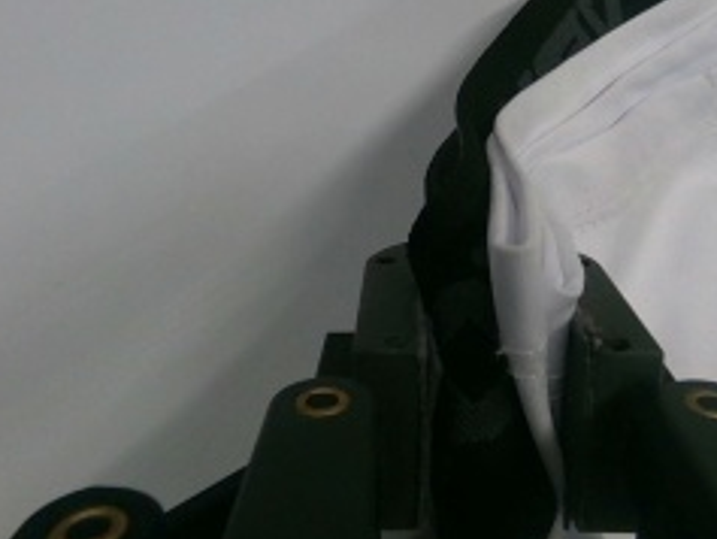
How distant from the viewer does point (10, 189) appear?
139 millimetres

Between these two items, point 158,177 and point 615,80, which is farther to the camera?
point 158,177

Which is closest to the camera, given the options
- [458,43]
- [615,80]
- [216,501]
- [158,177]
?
[216,501]

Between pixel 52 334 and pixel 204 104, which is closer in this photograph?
pixel 52 334

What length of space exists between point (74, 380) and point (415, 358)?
0.071 m

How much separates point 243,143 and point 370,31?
5.2 cm

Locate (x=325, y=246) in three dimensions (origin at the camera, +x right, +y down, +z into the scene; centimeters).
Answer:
(-0.6, -0.5, 13.6)

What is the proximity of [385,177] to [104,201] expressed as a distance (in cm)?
5.9

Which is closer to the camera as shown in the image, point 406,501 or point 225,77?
point 406,501

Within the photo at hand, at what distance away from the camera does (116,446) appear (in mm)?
114

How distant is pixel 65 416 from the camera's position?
0.381ft

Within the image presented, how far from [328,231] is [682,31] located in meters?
0.087

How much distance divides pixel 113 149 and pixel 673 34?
12.2 cm

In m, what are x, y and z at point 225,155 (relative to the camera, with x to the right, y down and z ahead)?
(-0.029, -0.025, 0.147)

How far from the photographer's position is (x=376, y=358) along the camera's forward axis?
7.7cm

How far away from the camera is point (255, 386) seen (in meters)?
0.120

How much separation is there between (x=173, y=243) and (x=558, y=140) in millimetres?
77

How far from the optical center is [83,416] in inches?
4.57

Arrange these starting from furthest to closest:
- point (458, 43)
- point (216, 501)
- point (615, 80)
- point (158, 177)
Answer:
point (458, 43) → point (158, 177) → point (615, 80) → point (216, 501)

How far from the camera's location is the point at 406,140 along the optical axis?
154 millimetres

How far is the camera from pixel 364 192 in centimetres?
14.5

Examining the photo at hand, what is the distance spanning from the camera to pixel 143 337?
0.123m

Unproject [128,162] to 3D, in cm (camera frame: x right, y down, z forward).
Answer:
(-4.9, -2.3, 14.4)
